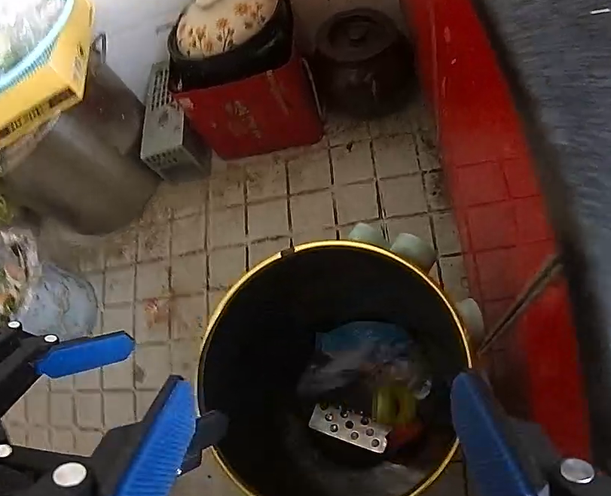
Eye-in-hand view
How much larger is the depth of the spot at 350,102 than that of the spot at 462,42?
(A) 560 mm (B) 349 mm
A
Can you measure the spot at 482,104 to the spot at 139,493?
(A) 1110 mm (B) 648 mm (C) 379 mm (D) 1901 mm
C
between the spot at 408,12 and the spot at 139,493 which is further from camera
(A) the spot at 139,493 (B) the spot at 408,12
B
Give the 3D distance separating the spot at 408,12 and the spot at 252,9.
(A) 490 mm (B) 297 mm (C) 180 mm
B
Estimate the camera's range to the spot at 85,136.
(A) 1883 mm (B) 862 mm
B
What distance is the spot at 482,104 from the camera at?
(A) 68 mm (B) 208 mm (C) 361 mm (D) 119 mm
C
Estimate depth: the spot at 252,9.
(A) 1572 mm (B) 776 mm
B
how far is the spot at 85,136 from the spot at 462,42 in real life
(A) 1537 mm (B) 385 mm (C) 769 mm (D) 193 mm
C
